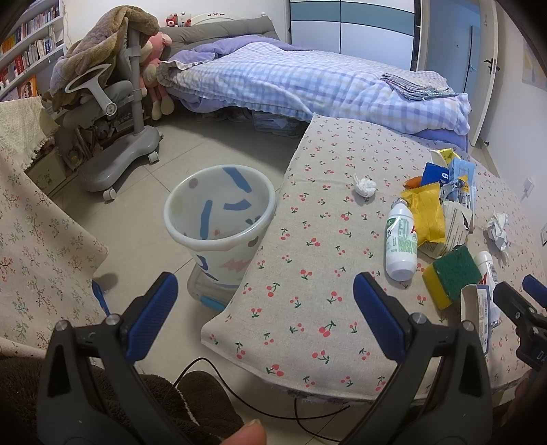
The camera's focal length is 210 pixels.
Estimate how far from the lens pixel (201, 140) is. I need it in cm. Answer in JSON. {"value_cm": 113.3}
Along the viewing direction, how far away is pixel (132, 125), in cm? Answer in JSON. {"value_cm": 126.7}
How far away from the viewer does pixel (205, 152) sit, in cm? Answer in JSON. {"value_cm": 103.5}
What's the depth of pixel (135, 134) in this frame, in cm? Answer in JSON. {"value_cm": 106.0}
